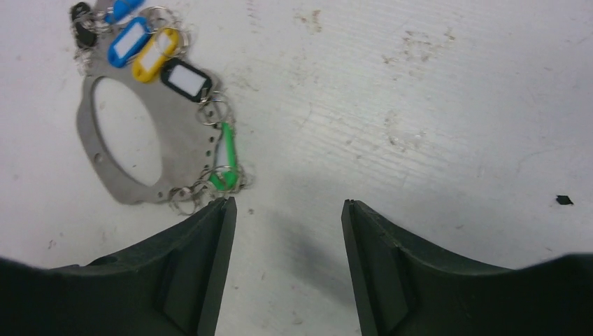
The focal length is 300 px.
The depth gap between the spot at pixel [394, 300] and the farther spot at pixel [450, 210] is 76 mm.
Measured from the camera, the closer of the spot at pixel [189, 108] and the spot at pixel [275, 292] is the spot at pixel [275, 292].
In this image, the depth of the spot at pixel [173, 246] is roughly 85 mm.
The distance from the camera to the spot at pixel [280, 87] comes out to 197 mm.
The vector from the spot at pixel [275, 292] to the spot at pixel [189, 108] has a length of 141 mm.
